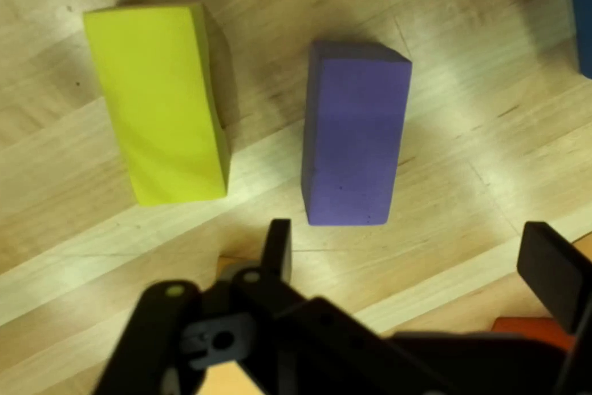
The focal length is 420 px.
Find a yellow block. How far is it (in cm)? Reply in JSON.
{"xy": [155, 106], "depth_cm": 15.6}
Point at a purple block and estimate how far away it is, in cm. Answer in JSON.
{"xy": [359, 144], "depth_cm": 17.8}
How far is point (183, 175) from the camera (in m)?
0.171
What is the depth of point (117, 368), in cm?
8.1
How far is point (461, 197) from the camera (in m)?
0.241
